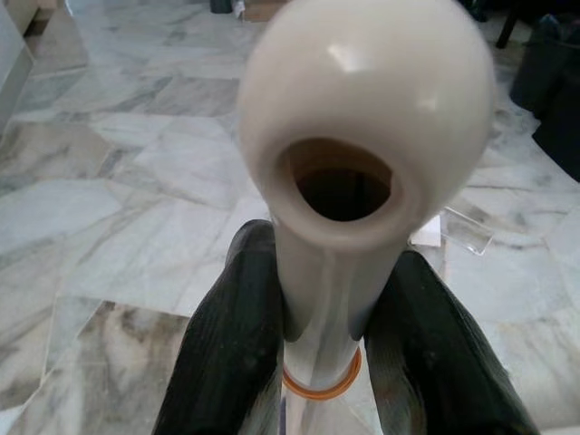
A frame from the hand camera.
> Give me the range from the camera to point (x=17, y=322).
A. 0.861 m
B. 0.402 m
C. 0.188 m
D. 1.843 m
A
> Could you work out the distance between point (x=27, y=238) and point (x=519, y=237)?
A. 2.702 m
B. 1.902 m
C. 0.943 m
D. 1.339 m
D
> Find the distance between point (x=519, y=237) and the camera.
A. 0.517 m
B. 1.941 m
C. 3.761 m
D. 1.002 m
D
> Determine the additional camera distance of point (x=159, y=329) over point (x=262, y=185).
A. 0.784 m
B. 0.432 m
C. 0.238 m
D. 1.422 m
A
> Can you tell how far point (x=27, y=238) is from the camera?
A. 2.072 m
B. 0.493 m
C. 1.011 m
C
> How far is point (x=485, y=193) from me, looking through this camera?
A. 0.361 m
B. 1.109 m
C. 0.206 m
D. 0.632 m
B
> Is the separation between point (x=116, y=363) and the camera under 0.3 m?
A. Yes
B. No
B
